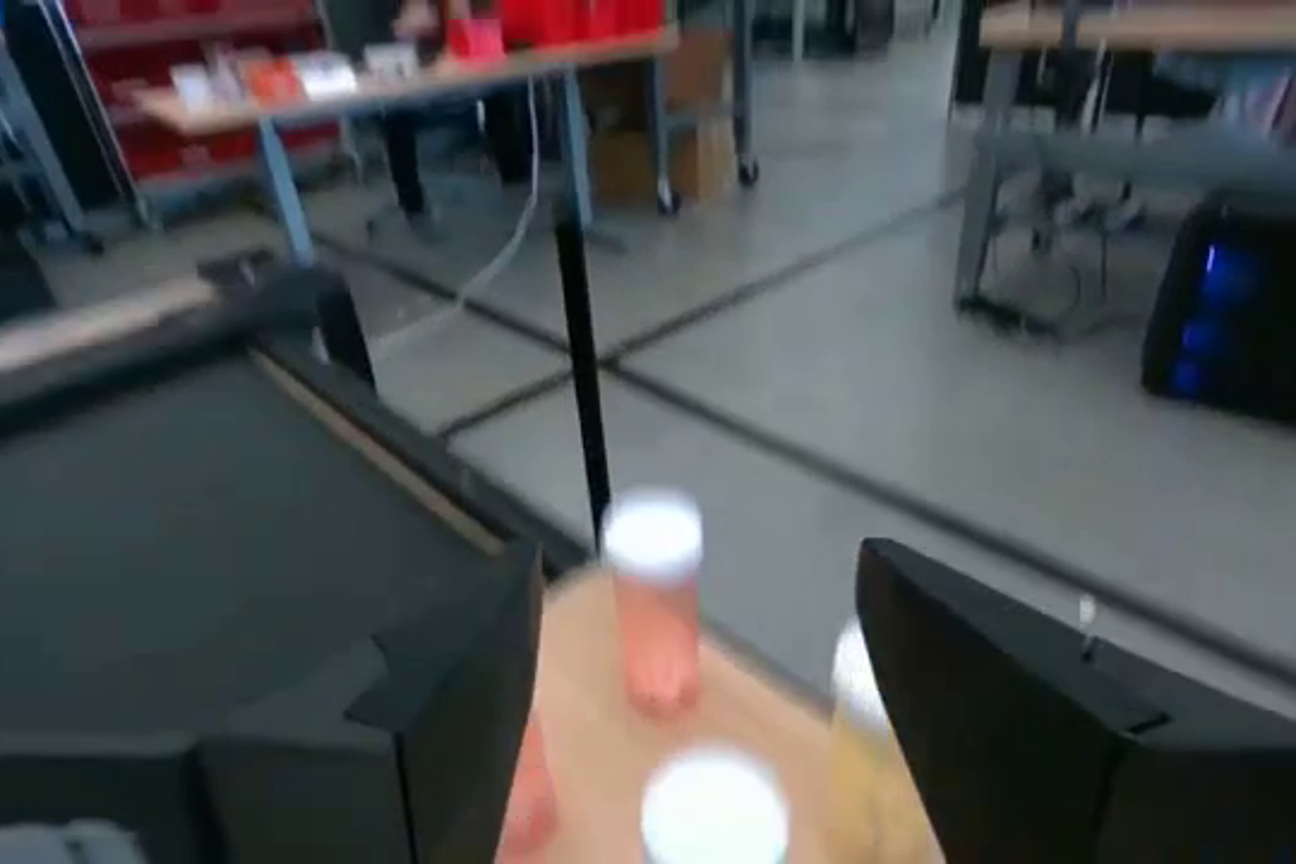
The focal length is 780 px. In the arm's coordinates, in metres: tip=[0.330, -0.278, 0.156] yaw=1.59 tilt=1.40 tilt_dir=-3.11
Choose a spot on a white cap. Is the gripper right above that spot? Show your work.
White cap: at (711, 807)
Spot straight below the gripper: (708, 821)
Error right in the image: about 0.000 m
Error up in the image: about 0.002 m
Image right, in the arm's axes = (cos(yaw), sin(yaw)) = (cos(1.59), sin(1.59)) = (-0.019, 1.000)
Image up, in the arm's axes = (-sin(yaw), cos(yaw)) = (-1.000, -0.019)
Move = error right * image right + error up * image up = 0.000 * (-0.019, 1.000) + 0.002 * (-1.000, -0.019) = (-0.002, 0.000) m
Target = tip + move = (0.330, -0.278) + (-0.002, 0.000) = (0.328, -0.278) m
Distance to move = sqrt((-0.002)^2 + 0.000^2) = 0.002 m
Lined up (within 0.02 m)? 0.002 < 0.02, so yes
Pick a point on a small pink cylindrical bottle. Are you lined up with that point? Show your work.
Small pink cylindrical bottle: at (654, 526)
Spot straight below the gripper: (708, 821)
Error right in the image: about -0.007 m
Error up in the image: about 0.083 m
Image right, in the arm's axes = (cos(yaw), sin(yaw)) = (cos(1.59), sin(1.59)) = (-0.019, 1.000)
Image up, in the arm's axes = (-sin(yaw), cos(yaw)) = (-1.000, -0.019)
Move = error right * image right + error up * image up = -0.007 * (-0.019, 1.000) + 0.083 * (-1.000, -0.019) = (-0.083, -0.009) m
Target = tip + move = (0.330, -0.278) + (-0.083, -0.009) = (0.247, -0.287) m
Distance to move = sqrt((-0.083)^2 + (-0.009)^2) = 0.083 m
Lined up (within 0.02 m)? 0.083 >= 0.02, so no
